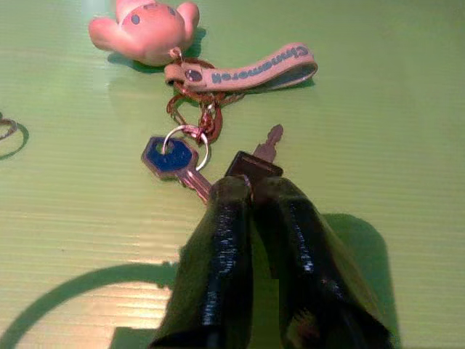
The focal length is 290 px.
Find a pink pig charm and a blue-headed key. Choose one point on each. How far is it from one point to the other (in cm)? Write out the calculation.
Pink pig charm: pixel (143, 27), depth ≈ 13.1 cm
Blue-headed key: pixel (171, 158), depth ≈ 11.8 cm
Offset across the image ≈ 6.1 cm
Depth offset = 13.1 - 11.8 = 1.3 cm
Total distance = √(offset across the image² + depth offset²) = √(6.1² + 1.3²) = 6.2 cm
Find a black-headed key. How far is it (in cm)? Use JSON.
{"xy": [253, 163], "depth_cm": 11.9}
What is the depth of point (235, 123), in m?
0.134
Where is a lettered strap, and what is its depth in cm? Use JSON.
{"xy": [247, 75], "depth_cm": 13.9}
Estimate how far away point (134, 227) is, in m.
0.109
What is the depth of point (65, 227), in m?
0.108
